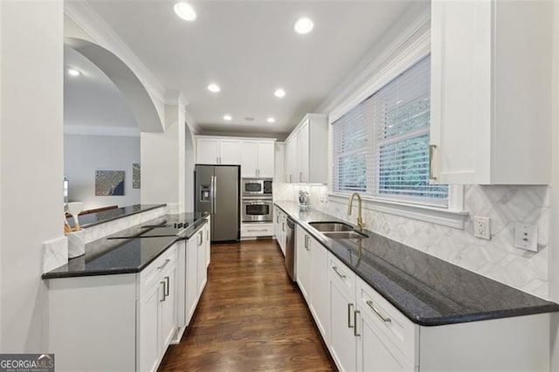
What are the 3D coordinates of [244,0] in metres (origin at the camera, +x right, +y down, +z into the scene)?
(-0.25, -1.32, 1.57)

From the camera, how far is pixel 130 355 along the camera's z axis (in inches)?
46.9

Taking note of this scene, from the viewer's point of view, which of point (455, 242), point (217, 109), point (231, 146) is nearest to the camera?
point (455, 242)

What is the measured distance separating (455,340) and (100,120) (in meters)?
6.98

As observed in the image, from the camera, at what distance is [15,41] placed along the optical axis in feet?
3.23

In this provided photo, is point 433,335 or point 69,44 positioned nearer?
point 433,335

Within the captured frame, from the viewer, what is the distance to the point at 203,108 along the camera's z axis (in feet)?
12.9

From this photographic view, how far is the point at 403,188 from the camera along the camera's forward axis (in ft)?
5.87

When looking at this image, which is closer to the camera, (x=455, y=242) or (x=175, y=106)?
(x=455, y=242)

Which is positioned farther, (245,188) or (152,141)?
(245,188)

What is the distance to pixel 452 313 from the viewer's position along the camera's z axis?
804 mm

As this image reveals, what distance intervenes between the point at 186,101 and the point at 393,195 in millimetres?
3296

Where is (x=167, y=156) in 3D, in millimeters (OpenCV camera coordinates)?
(-1650, -430, 3246)

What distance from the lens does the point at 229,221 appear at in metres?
4.95

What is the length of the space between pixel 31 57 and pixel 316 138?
3.00m

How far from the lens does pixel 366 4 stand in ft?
5.18

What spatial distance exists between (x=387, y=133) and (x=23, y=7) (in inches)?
94.3

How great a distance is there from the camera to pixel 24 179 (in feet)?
3.39

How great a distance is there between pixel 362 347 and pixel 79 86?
187 inches

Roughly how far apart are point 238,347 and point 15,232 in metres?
1.64

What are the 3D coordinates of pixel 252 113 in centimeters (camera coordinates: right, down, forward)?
(-51, -139, 425)

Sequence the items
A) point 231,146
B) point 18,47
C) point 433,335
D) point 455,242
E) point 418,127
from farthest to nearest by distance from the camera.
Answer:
1. point 231,146
2. point 418,127
3. point 455,242
4. point 18,47
5. point 433,335

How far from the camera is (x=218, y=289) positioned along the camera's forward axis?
9.23 feet
